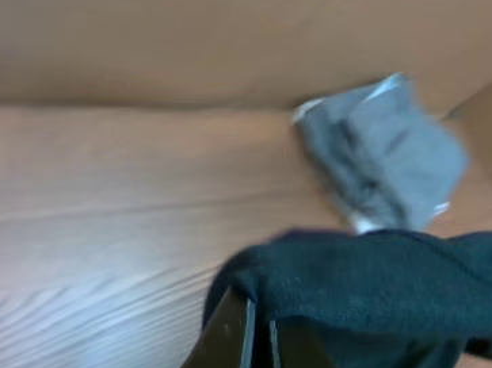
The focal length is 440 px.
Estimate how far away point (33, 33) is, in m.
0.495
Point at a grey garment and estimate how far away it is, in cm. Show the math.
Position in the image: (391, 161)
Opposite edges: (334, 97), (433, 215)
Size in pixels = sqrt((433 - 334)^2 + (215 - 97)^2) = 154 px
True size ≈ 28.2 cm
Distance from the camera = focal length * true size / size in pixels = 440 * 28.2 / 154 = 80.6 cm
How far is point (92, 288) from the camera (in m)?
0.523
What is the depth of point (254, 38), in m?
0.637
